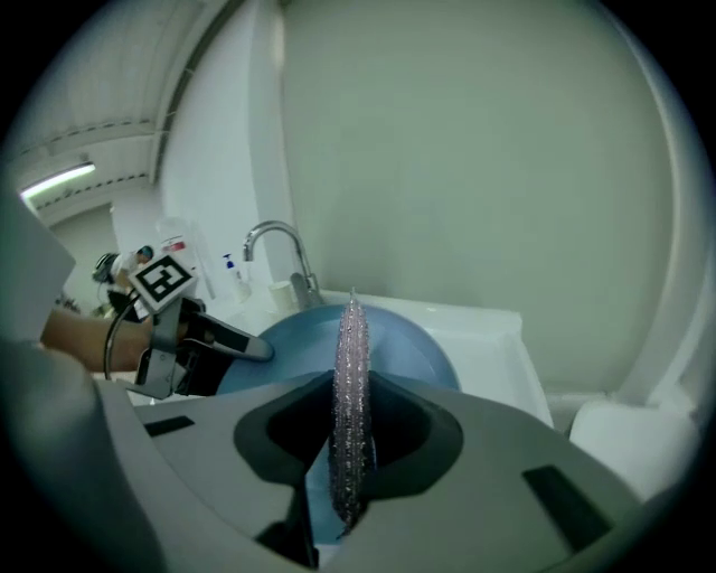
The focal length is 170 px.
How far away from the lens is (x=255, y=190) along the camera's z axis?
1.657 feet

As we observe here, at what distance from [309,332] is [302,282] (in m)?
0.164

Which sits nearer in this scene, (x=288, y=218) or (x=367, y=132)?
(x=367, y=132)

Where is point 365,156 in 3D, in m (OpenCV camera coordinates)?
(0.037, -0.405, 0.439)

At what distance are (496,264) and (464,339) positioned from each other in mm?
238

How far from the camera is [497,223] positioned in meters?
0.347

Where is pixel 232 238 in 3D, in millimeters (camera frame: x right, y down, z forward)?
(-572, -231, 678)

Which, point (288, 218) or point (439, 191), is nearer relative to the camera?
point (439, 191)

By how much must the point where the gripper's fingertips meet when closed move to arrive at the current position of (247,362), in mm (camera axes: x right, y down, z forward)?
(-127, 42, 77)

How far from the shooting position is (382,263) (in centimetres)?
55.0

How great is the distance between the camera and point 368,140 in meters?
0.413

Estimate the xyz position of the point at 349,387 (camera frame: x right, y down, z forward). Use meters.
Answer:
(-0.002, 0.055, 0.085)

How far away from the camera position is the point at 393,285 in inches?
22.03

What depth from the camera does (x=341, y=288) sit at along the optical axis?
66.9 centimetres

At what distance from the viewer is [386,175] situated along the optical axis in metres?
0.436

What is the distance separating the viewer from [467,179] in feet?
1.129

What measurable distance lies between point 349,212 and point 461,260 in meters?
0.381

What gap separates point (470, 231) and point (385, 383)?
18.67 inches

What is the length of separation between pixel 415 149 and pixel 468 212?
0.225m

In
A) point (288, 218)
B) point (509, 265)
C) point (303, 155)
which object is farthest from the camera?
point (288, 218)

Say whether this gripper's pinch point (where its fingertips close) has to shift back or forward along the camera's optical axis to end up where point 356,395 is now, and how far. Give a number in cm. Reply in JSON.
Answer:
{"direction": "back", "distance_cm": 2.4}

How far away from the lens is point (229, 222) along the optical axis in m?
0.643

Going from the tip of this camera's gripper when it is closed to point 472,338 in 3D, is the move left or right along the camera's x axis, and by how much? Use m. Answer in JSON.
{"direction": "right", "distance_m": 0.276}

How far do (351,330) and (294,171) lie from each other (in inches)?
27.96

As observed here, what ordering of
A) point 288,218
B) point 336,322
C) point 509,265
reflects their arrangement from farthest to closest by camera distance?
point 288,218
point 509,265
point 336,322

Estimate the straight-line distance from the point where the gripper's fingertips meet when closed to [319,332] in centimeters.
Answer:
13.3

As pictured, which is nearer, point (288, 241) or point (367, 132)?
point (367, 132)
